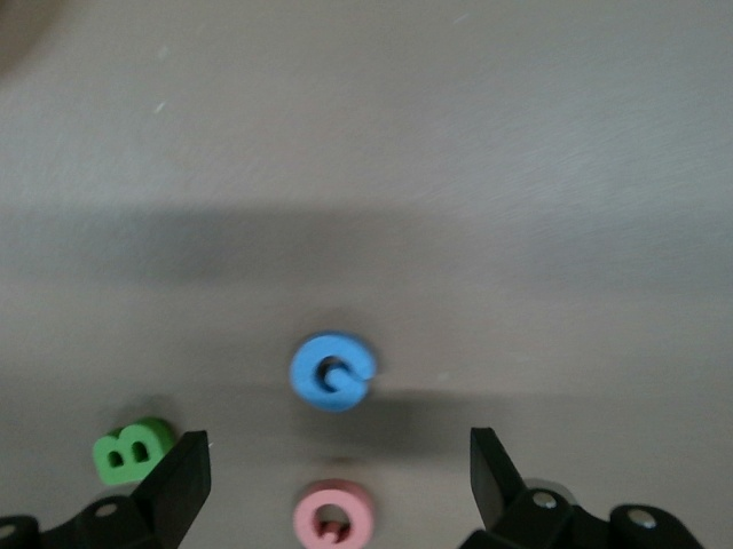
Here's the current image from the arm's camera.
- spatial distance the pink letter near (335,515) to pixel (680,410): 14.9 cm
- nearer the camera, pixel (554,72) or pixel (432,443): Pixel (554,72)
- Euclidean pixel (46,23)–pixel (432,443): 22.4 cm
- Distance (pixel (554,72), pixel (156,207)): 16.0 cm
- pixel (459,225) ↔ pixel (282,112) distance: 8.0 cm
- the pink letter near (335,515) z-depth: 19.2 cm
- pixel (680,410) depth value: 17.5 cm
